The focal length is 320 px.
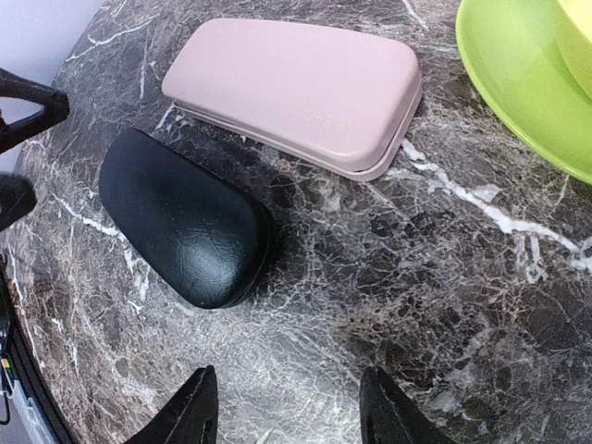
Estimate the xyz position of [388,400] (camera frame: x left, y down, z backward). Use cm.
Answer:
(-2.6, 4.6, -7.0)

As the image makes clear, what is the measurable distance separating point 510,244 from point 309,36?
14.2 cm

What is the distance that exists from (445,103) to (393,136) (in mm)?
42

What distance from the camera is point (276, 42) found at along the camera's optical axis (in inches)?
6.14

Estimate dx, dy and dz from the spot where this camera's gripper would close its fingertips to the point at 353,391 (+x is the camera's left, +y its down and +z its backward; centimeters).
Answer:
(-3.1, 2.7, -3.8)

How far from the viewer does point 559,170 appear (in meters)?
0.110

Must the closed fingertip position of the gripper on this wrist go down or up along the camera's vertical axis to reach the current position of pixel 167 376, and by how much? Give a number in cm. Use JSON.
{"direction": "down", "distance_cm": 4.7}

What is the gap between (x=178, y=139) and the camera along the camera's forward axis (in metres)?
0.218

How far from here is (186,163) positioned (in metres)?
0.166

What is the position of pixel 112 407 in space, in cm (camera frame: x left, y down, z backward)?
(13.9, 14.6, -19.6)

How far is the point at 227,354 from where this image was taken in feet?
0.537

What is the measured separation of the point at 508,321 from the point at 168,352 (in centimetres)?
19.0

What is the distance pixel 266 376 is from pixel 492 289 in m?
0.117

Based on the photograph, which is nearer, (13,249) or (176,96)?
(176,96)

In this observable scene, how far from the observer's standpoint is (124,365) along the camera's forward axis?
197 mm

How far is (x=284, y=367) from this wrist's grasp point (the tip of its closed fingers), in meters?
0.059

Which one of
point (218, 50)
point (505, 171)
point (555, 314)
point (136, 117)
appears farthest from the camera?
point (136, 117)

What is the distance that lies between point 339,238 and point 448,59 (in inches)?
4.60

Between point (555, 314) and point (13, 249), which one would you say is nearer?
point (555, 314)

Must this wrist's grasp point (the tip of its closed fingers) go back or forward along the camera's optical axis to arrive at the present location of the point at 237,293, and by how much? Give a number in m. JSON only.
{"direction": "forward", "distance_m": 0.045}

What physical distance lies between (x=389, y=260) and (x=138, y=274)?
0.551ft

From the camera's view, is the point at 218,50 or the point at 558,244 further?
the point at 218,50

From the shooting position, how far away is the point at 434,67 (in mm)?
147

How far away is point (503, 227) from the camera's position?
11.9 centimetres

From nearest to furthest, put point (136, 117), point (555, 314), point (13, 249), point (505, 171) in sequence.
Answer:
point (555, 314) < point (505, 171) < point (136, 117) < point (13, 249)

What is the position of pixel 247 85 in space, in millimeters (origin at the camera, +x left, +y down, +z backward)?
(21, -72, -156)

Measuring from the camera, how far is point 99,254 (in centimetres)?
23.3
